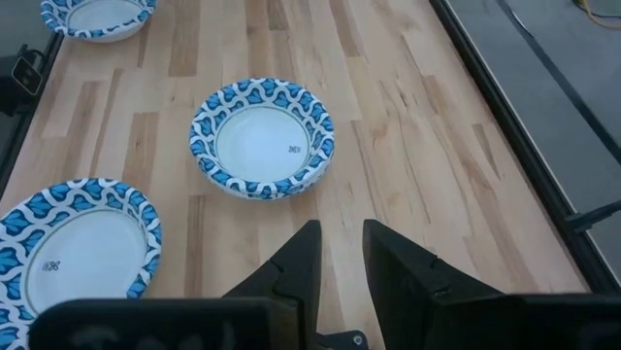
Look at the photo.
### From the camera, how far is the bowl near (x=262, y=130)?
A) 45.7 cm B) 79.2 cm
A)

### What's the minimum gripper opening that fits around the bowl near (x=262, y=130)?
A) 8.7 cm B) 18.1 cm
B)

